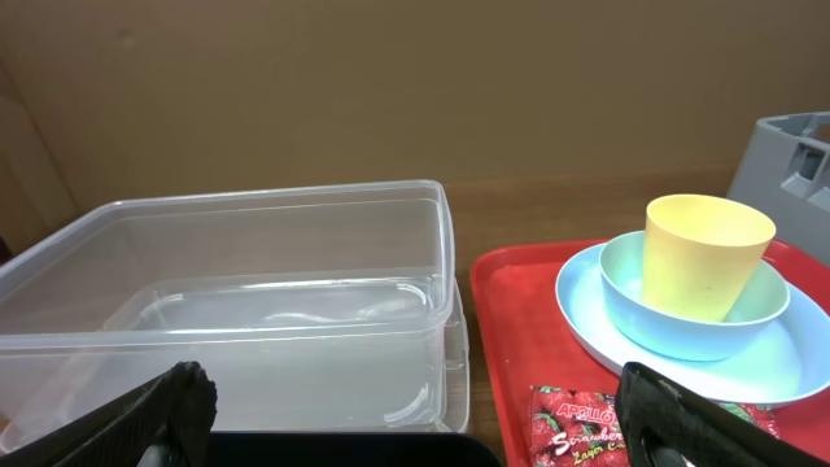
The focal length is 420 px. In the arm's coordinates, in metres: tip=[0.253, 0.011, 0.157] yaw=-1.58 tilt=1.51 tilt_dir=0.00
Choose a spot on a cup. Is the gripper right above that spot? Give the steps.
Cup: at (713, 273)
Going straight down, the gripper lands: below the image
Error right in the image: about 0.192 m
Error up in the image: about 0.164 m
Image right, in the arm's axes = (cos(yaw), sin(yaw)) = (cos(-1.58), sin(-1.58)) = (-0.009, -1.000)
Image up, in the arm's axes = (-sin(yaw), cos(yaw)) = (1.000, -0.009)
Move = error right * image right + error up * image up = 0.192 * (-0.009, -1.000) + 0.164 * (1.000, -0.009) = (0.162, -0.193) m
Target = tip + move = (0.253, 0.011) + (0.162, -0.193) = (0.415, -0.182) m
Distance to move = sqrt(0.162^2 + (-0.193)^2) = 0.252 m
Lined up (within 0.02 m)? 0.252 >= 0.02, so no
